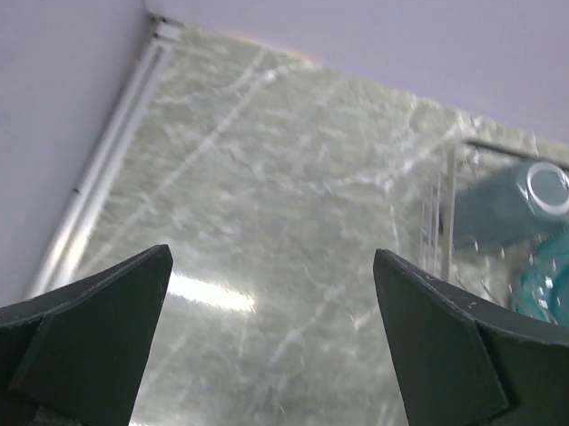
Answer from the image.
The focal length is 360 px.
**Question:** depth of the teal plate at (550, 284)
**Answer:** 399 millimetres.

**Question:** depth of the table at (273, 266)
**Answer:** 407 millimetres.

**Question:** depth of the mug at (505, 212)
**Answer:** 350 millimetres.

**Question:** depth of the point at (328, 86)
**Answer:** 495 millimetres.

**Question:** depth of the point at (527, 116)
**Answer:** 501 millimetres.

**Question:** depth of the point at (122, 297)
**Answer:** 106 millimetres.

